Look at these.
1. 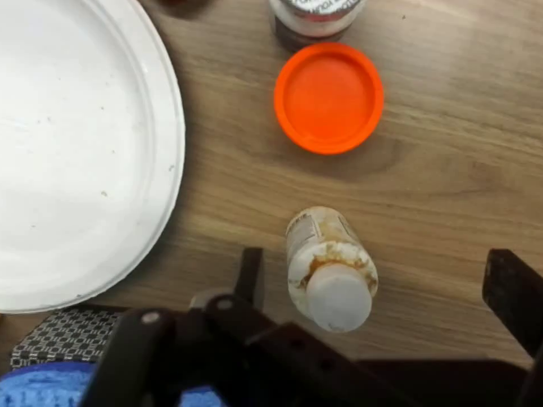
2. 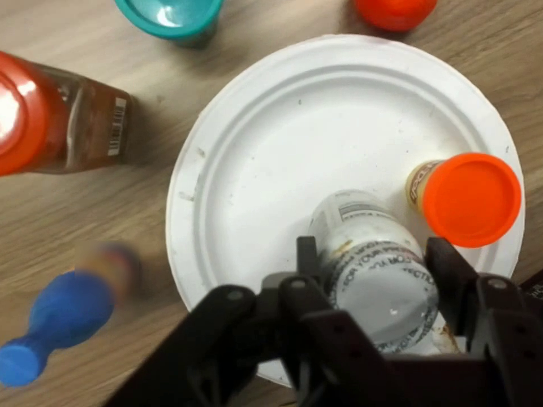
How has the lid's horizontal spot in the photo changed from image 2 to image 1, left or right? Left
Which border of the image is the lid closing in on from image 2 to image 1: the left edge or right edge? Left edge
